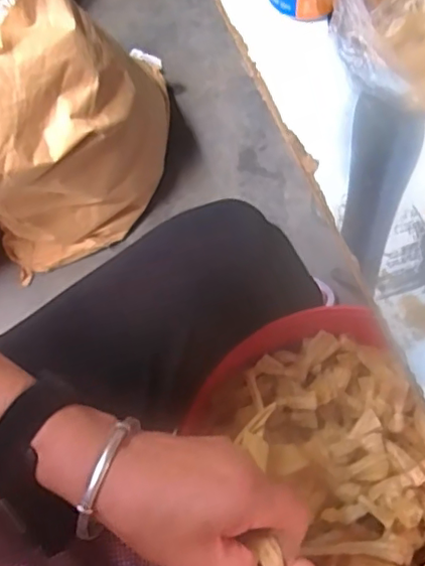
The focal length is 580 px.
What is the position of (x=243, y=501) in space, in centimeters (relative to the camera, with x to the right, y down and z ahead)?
(1.6, 11.0, 29.6)

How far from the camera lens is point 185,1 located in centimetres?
123.5

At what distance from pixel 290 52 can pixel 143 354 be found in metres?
0.38

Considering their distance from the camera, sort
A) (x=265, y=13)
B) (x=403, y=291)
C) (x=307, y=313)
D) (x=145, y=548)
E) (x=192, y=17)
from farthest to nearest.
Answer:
(x=192, y=17), (x=265, y=13), (x=307, y=313), (x=403, y=291), (x=145, y=548)

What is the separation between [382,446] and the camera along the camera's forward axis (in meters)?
0.52

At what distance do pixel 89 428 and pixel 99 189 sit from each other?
1.931 feet

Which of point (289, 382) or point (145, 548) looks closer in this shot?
point (145, 548)

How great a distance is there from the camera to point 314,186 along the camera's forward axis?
1.367 ft

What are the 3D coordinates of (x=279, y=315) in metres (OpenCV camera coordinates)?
(0.061, 0.029, 0.520)

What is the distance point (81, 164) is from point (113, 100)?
95 mm

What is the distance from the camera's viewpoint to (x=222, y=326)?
1.590 ft

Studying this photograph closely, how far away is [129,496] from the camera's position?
29.4 cm

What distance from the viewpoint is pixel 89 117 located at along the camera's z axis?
0.75 metres

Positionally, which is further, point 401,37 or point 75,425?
point 401,37

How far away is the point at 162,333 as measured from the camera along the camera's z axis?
469 millimetres

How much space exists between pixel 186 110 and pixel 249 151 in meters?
0.16

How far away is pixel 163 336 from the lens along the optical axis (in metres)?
0.47

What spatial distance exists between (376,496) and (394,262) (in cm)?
22.4

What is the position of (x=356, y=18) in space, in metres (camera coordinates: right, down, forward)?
(0.110, -0.202, 0.429)

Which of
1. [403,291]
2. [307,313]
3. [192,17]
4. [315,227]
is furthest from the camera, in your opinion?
[192,17]

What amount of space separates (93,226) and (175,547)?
694mm

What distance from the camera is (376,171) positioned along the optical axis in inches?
16.59
